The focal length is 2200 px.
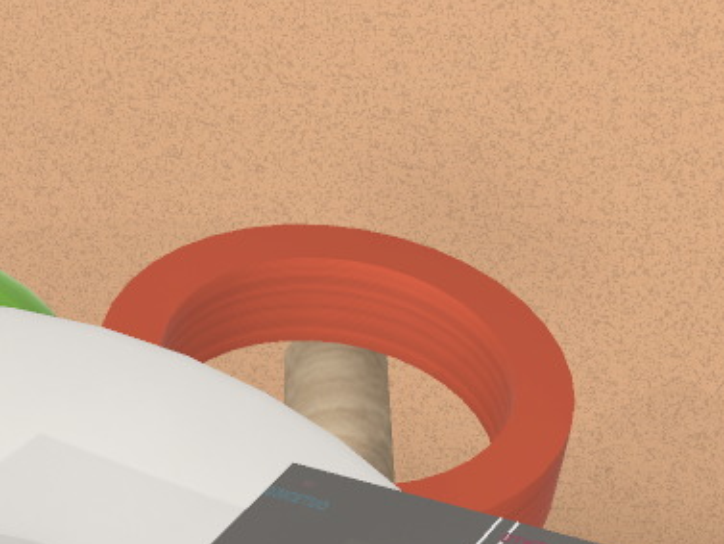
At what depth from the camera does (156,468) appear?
433mm

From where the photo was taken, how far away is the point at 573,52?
0.502 m

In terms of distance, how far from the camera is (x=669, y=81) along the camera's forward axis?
19.50 inches

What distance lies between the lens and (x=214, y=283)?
0.489 metres

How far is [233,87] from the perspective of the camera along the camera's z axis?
54.9 centimetres

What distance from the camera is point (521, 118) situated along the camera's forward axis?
51.7 cm

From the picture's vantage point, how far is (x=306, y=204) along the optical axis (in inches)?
21.99

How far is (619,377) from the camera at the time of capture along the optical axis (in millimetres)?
544

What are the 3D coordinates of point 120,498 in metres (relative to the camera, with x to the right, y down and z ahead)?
(-0.047, 0.044, 0.429)

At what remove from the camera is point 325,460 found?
0.433 meters
